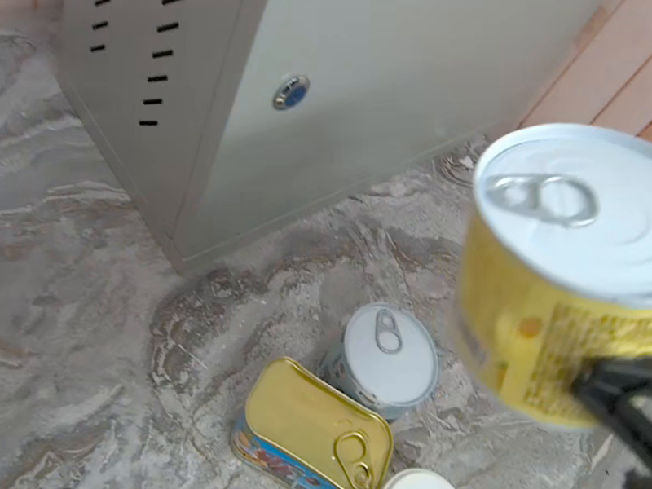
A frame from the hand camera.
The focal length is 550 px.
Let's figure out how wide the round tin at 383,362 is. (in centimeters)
7.6
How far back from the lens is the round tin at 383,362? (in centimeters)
39.4
